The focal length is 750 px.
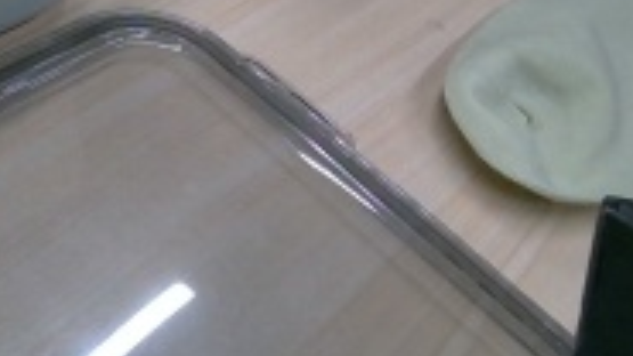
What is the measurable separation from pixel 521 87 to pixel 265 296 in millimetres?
118

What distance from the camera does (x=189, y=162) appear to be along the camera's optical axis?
187 millimetres

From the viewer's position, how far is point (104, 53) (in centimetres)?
20.0

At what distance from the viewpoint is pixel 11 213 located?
0.531 feet

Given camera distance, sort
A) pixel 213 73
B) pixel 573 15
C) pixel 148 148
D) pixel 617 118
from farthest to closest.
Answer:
pixel 573 15, pixel 617 118, pixel 213 73, pixel 148 148

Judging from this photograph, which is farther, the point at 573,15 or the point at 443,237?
the point at 573,15

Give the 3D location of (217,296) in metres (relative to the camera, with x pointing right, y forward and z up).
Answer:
(-0.023, 0.167, -0.027)

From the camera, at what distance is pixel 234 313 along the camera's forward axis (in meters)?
0.166

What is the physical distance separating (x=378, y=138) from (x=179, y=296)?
0.079 meters

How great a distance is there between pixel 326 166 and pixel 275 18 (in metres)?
0.058

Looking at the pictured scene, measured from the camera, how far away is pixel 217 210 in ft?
0.595

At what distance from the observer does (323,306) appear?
175mm

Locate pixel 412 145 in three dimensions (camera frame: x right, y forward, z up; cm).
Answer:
(2.6, 21.8, 0.9)

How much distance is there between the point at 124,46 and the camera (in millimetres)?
204

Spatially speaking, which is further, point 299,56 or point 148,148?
point 299,56

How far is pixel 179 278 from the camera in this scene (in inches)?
6.57

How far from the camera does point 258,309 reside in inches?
6.65

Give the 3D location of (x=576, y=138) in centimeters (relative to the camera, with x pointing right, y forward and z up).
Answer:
(7.6, 23.9, 1.2)

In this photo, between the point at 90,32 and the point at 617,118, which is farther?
the point at 617,118

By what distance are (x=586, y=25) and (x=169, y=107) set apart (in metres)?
0.156

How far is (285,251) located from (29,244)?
0.199 ft

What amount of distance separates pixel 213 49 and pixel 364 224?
66 millimetres

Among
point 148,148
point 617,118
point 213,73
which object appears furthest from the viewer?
point 617,118
